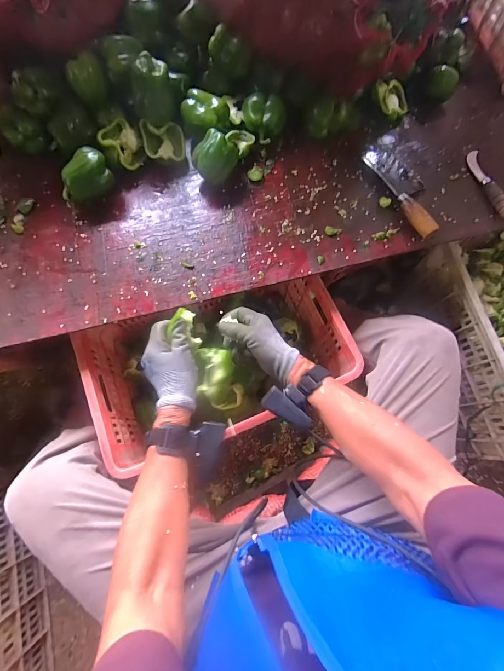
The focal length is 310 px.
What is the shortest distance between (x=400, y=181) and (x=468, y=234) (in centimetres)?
17.7

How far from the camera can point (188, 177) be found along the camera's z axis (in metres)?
0.67

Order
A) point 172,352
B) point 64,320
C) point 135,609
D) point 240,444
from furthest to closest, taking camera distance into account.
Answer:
point 240,444 > point 64,320 > point 172,352 > point 135,609

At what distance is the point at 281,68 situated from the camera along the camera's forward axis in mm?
624

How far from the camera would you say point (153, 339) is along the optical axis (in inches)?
16.35

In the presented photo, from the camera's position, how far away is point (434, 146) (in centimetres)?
69.5

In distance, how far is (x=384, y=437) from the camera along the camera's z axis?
0.38 meters

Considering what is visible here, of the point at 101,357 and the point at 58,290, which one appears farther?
the point at 101,357

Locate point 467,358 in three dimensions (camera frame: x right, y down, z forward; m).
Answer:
(0.493, 0.052, 0.715)

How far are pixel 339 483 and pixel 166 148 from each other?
28.06 inches

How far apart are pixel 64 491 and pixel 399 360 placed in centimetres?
51.7

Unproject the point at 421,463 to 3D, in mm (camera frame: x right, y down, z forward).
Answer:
(193, 145, 356)

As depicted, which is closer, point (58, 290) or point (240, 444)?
point (58, 290)

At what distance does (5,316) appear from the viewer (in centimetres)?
54.6

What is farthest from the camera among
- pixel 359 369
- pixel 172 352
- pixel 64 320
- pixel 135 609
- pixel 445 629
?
pixel 359 369

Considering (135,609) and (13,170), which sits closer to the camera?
(135,609)

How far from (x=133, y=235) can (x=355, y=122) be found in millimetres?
543

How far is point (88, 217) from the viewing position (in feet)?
2.05

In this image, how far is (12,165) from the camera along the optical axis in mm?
669

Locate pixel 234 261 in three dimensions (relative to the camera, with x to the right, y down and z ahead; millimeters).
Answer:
(-34, -142, 597)

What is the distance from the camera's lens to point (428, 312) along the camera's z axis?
0.82 m

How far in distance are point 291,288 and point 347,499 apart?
51.1 cm

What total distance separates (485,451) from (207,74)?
1.05m
